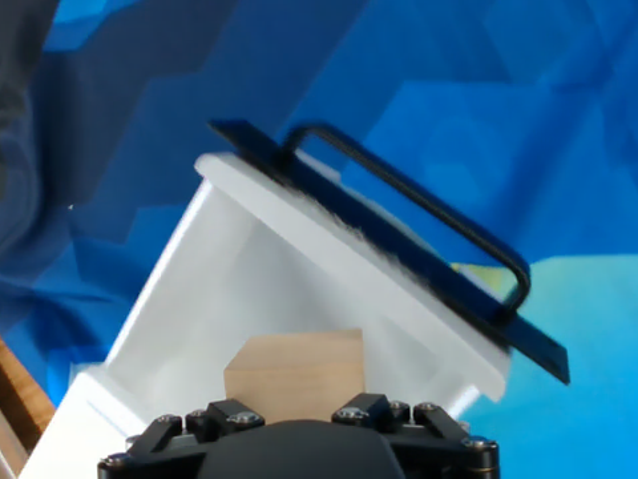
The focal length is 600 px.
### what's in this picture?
a robot gripper is over an open white drawer with a black handle, with a light tan block at the gripper and a blue patterned cloth underneath.

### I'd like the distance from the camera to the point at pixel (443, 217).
268 mm

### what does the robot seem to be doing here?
it looks like it's putting a block into an open drawer or taking it out.

